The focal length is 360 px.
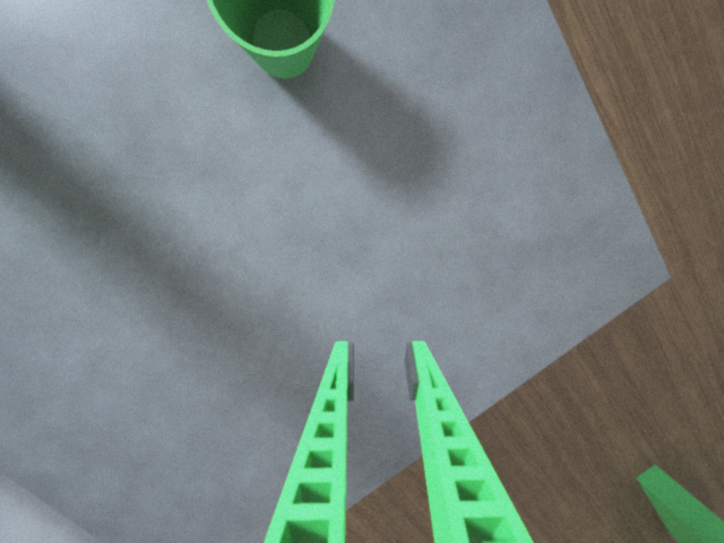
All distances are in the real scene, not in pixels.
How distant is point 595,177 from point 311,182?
29.9cm

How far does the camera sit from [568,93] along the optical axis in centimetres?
35.5

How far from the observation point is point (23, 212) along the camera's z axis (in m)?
0.315

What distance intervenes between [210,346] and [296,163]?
0.673 feet

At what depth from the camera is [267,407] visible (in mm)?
396

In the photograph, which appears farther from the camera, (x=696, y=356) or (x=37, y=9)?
(x=696, y=356)

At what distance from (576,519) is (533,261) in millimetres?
2025

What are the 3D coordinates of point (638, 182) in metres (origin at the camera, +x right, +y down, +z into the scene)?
(1.037, -0.333, 1.344)

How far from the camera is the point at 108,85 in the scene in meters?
0.300

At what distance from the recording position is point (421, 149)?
349 mm

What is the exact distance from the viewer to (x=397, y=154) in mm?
347

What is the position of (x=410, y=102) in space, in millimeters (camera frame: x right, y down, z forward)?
(45, -159, 336)

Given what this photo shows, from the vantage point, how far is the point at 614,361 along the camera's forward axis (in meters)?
1.543

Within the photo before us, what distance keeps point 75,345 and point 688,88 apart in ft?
6.111

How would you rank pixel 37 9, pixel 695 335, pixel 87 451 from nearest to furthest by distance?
1. pixel 37 9
2. pixel 87 451
3. pixel 695 335

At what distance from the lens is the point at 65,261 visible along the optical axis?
330 mm

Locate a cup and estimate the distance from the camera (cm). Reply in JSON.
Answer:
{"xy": [275, 31], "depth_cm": 30.3}

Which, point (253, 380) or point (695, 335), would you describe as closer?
point (253, 380)
